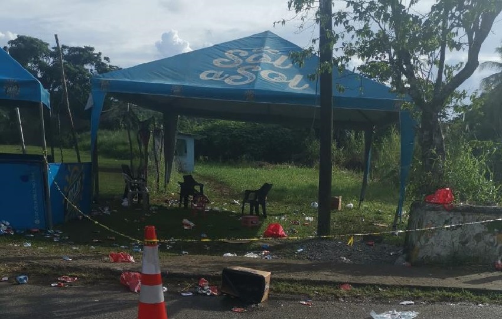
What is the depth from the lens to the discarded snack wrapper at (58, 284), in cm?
630.5
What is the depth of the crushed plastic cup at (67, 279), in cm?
650.4
